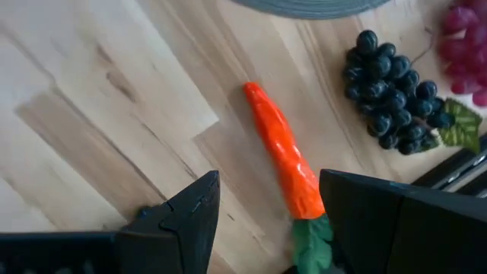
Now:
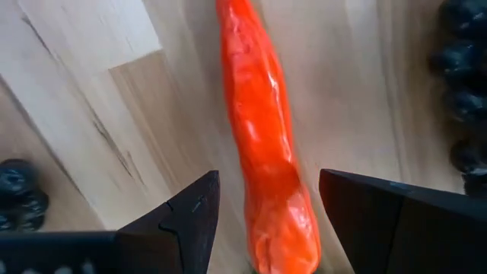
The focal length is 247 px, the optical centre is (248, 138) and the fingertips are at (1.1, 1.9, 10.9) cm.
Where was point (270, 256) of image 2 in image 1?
[304, 206]
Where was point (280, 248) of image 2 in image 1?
[308, 199]
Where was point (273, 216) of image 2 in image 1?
[301, 184]
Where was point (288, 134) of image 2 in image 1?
[295, 144]
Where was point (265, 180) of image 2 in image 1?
[293, 168]
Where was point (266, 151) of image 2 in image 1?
[288, 154]
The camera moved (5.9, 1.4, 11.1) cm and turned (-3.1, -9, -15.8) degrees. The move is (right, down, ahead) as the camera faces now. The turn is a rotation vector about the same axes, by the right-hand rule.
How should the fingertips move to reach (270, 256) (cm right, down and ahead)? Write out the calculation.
In image 1: (304, 206)
Lens distortion: small
Corrected for the turn = (304, 206) rotated by (3.1, 9, 15.8) degrees = (325, 213)
Shift in x = 325 - 270 = 55 px
Pixels from centre = 325 - 248 = 77 px
Depth = (focal length * move right - pixels from centre * move ahead) / shift = (247 * 5.9 - 77 * 11.1) / 55 = (1457.3 - 854.7) / 55 = 602.6 / 55 = 11.0 cm
Right of the camera = (x - centre x) * depth / focal length = (270 - 248) * 11.0 / 247 = 1.0 cm
Down from the camera = (y - centre y) * depth / focal length = (256 - 138) * 11.0 / 247 = 5.3 cm
From the fingertips = (right, down, depth) - fingertips = (1.0, 5.3, 11.0) - (1.1, 1.9, 10.9) = (-0.1, 3.4, 0.1) cm
If I closed now, would that point be between the fingertips? no
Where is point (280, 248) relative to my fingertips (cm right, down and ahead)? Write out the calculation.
In image 1: (308, 199)
Lens distortion: small
Corrected for the turn = (308, 199) rotated by (3.1, 9, 15.8) degrees = (331, 207)
Shift in x = 331 - 280 = 51 px
Pixels from centre = 331 - 248 = 83 px
Depth = (focal length * move right - pixels from centre * move ahead) / shift = (247 * 5.9 - 83 * 11.1) / 51 = (1457.3 - 921.3) / 51 = 536 / 51 = 10.5 cm
Right of the camera = (x - centre x) * depth / focal length = (280 - 248) * 10.5 / 247 = 1.4 cm
Down from the camera = (y - centre y) * depth / focal length = (248 - 138) * 10.5 / 247 = 4.7 cm
From the fingertips = (right, down, depth) - fingertips = (1.4, 4.7, 10.5) - (1.1, 1.9, 10.9) = (0.3, 2.8, -0.4) cm
If I closed now, would that point be between the fingertips? no
